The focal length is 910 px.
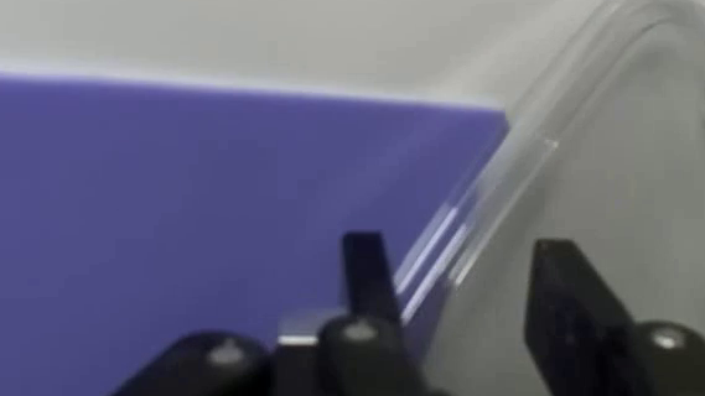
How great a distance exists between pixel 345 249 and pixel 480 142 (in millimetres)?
52

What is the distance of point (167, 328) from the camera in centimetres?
17.6

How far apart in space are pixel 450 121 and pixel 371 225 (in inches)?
1.08

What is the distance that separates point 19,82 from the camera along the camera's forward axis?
0.138 metres

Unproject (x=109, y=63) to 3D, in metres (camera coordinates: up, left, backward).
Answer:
(0.022, 0.039, -0.145)

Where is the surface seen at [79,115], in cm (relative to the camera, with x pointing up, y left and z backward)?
(1.3, 4.4, -14.6)

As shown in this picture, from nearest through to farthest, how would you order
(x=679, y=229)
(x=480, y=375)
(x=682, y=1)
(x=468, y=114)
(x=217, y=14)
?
(x=217, y=14)
(x=468, y=114)
(x=682, y=1)
(x=480, y=375)
(x=679, y=229)

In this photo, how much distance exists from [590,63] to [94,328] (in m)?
0.122

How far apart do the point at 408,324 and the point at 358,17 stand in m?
0.075

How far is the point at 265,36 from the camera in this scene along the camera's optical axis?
15.9 cm

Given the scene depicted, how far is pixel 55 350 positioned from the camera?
0.536 feet

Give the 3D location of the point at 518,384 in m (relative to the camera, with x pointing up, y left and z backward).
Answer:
(-0.051, -0.045, -0.253)

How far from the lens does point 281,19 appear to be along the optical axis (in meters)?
0.160

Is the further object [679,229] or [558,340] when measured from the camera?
[679,229]

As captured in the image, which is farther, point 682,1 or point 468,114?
point 682,1

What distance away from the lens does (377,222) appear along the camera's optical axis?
19.3 centimetres

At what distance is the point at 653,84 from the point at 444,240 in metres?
0.066

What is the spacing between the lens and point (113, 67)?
14.6 centimetres

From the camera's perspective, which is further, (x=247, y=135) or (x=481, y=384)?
(x=481, y=384)

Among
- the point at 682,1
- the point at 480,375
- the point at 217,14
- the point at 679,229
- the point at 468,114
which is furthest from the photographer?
the point at 679,229

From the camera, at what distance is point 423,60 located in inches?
7.12

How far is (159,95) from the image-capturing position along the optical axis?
0.499ft

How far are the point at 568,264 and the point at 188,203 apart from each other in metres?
0.068
